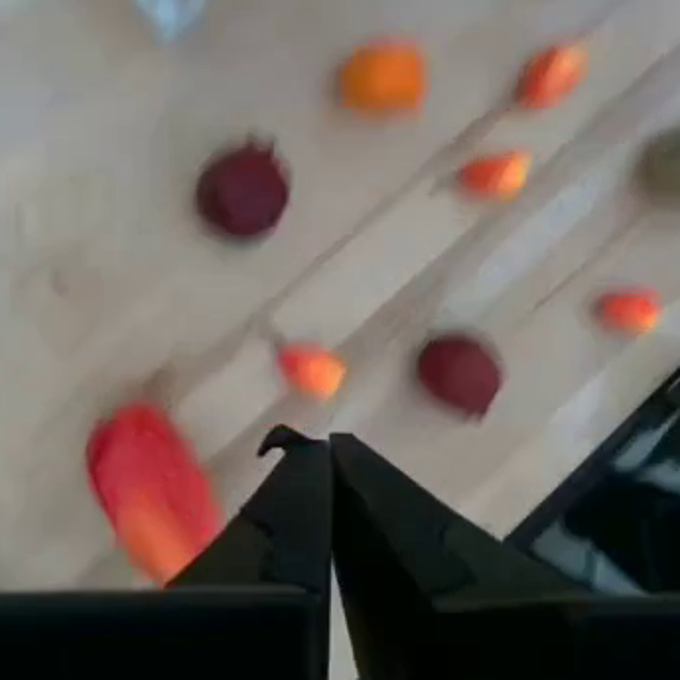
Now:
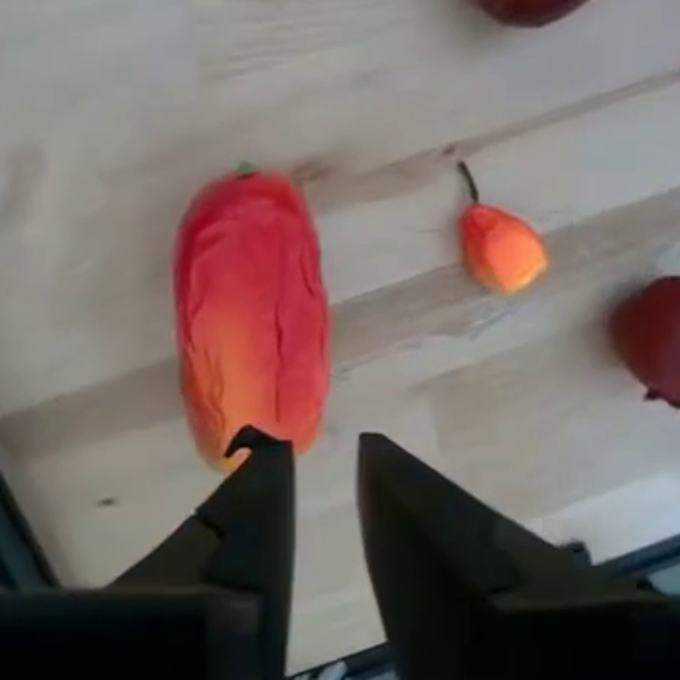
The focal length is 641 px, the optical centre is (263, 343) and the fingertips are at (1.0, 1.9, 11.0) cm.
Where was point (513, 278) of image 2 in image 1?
[328, 388]
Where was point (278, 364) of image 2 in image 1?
[183, 524]
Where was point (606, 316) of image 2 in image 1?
[414, 370]
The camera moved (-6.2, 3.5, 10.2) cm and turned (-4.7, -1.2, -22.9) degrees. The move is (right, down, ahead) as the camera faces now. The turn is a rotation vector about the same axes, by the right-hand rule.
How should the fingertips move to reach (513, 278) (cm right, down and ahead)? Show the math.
In image 1: (328, 388)
Lens distortion: small
With the camera's turn undone = (328, 388) rotated by (4.7, 1.2, 22.9) degrees = (329, 361)
Disparity in x = 329 − 513 = -184 px
Pixels from centre = 329 − 263 = 66 px
Depth = (focal length × move right − pixels from centre × move ahead) ÷ disparity = (641 × (-6.2) − 66 × 10.2) ÷ (-184) = (-3974.2 − 673.2) ÷ (-184) = -4647.4 ÷ (-184) = 25.3 cm
Right of the camera = (x − centre x) × depth ÷ focal length = (513 − 263) × 25.3 ÷ 641 = 9.9 cm
Down from the camera = (y − centre y) × depth ÷ focal length = (278 − 343) × 25.3 ÷ 641 = -2.6 cm
Offset = (right, down, depth) − fingertips = (9.9, -2.6, 25.3) − (1.0, 1.9, 11.0) = (8.9, -4.5, 14.3) cm
Between the fingers? no
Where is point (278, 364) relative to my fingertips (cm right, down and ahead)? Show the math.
In image 1: (183, 524)
Lens distortion: small
With the camera's turn undone = (183, 524) rotated by (4.7, 1.2, 22.9) degrees = (145, 428)
Disparity in x = 145 − 278 = -133 px
Pixels from centre = 145 − 263 = -118 px
Depth = (focal length × move right − pixels from centre × move ahead) ÷ disparity = (641 × (-6.2) − (-118) × 10.2) ÷ (-133) = (-3974.2 − (-1203.6)) ÷ (-133) = -2770.6 ÷ (-133) = 20.8 cm
Right of the camera = (x − centre x) × depth ÷ focal length = (278 − 263) × 20.8 ÷ 641 = 0.5 cm
Down from the camera = (y − centre y) × depth ÷ focal length = (364 − 343) × 20.8 ÷ 641 = 0.7 cm
Offset = (right, down, depth) − fingertips = (0.5, 0.7, 20.8) − (1.0, 1.9, 11.0) = (-0.5, -1.2, 9.8) cm
Between the fingers? no
